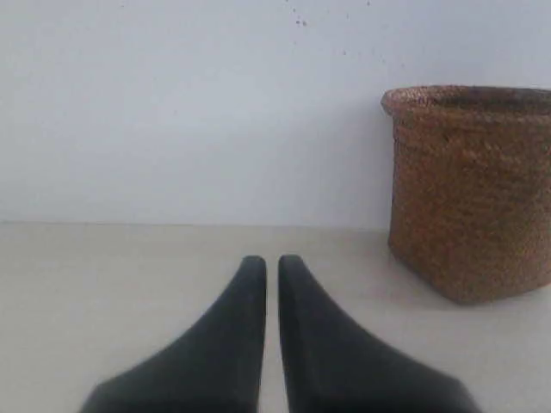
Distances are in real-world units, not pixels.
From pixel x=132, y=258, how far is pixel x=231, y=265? I get 14.3cm.
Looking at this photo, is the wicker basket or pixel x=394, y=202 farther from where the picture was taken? Pixel x=394, y=202 is more distant.
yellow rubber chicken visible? no
